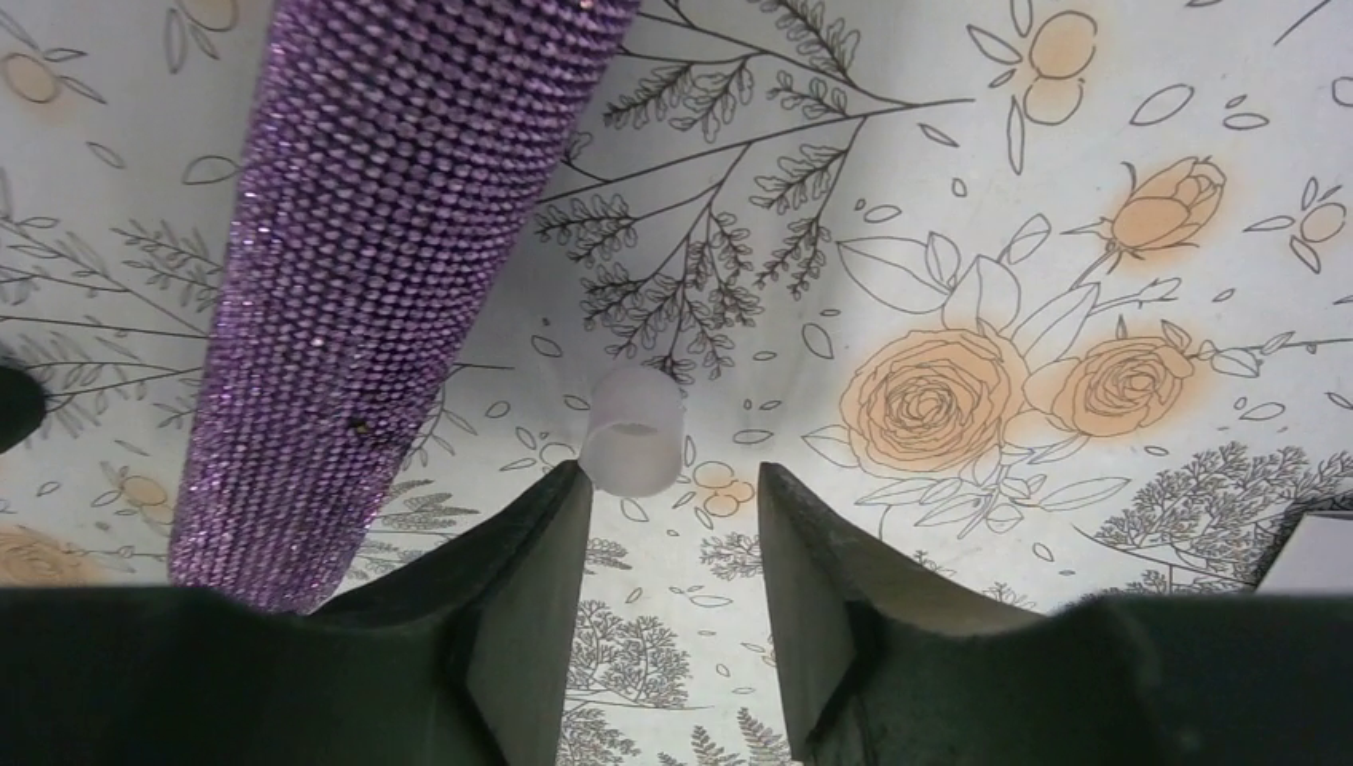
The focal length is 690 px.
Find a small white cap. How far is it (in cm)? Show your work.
Position in the image: (635, 430)
Edge pixels: (623, 495), (648, 370)
Apparent size = √((648 − 623)² + (495 − 370)²) = 127 px
Actual size ≈ 2.6 cm
Depth = focal length × actual size / apparent size = 690 × 2.6 / 127 = 14.1 cm
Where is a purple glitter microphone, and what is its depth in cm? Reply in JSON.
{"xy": [425, 94], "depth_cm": 8.0}
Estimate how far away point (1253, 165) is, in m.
0.120
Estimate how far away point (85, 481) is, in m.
0.168
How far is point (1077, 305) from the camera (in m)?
0.136
